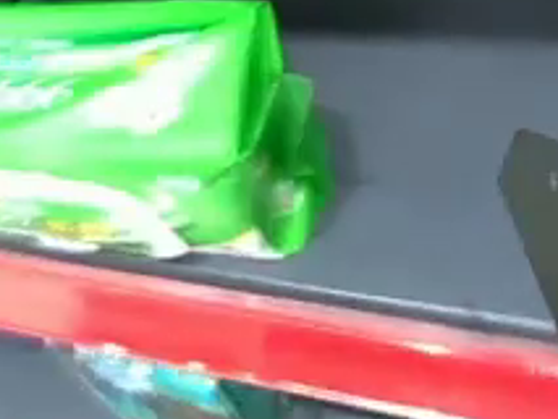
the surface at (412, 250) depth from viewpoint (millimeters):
347
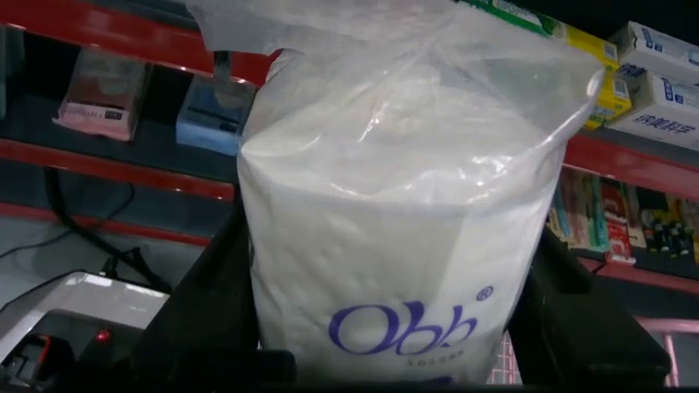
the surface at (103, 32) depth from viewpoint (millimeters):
310
